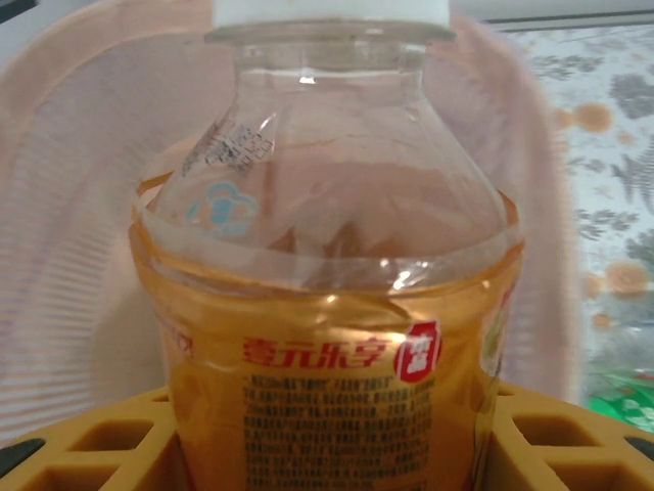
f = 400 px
What's the distance from my viewpoint to the point at [31, 354]? The estimated depth of the point at [31, 354] from the camera is 7.7 in.
Let me know the depth of the point at [125, 100]. The point at [125, 100] has a depth from the camera of 8.3 in.
what is distance of the point at [20, 359] to the camera The point at [20, 359] is at a depth of 7.5 in.
What is the depth value of the point at [588, 147]? From where the picture was taken, the point at [588, 147] is about 18.2 in away.
